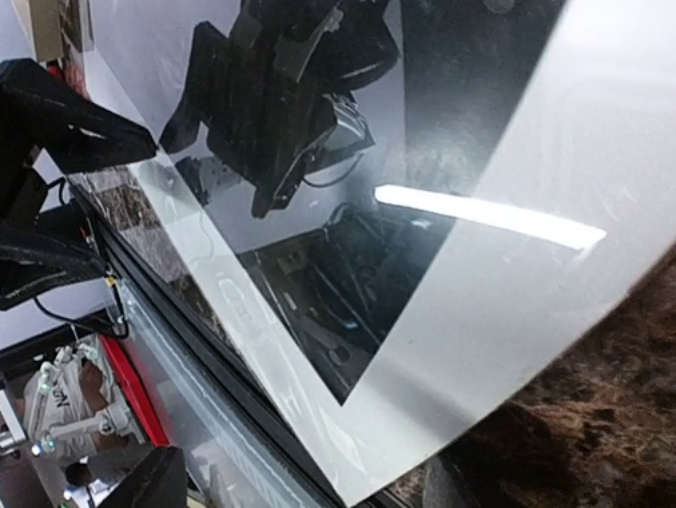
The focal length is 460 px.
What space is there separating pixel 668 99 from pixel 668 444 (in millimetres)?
48

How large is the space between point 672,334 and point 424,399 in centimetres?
5.8

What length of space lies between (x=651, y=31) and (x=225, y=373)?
229 millimetres

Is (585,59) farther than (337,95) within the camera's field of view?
No

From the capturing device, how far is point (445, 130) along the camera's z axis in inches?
2.61

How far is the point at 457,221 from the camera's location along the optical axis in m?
0.072

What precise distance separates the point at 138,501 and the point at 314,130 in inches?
3.12

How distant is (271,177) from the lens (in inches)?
4.44

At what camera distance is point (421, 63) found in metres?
0.065

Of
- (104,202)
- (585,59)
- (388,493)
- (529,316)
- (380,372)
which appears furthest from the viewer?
(104,202)

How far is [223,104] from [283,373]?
0.302 feet

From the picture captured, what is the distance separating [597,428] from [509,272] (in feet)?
0.100

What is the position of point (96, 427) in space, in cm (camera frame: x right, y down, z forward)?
(-73.3, 54.3, 120.6)

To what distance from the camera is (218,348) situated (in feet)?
0.724

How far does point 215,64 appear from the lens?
115 mm

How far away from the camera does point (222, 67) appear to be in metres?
0.113

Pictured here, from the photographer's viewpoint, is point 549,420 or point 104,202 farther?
point 104,202

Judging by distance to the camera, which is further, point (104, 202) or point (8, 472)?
point (8, 472)

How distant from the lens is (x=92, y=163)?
188 mm

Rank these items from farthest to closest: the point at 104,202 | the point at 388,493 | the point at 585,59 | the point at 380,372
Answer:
the point at 104,202
the point at 388,493
the point at 380,372
the point at 585,59

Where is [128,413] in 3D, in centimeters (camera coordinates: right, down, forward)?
(-63.6, 49.9, 125.1)

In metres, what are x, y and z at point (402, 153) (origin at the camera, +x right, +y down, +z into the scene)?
(0.011, -0.017, 0.075)

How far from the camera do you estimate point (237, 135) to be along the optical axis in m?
0.120
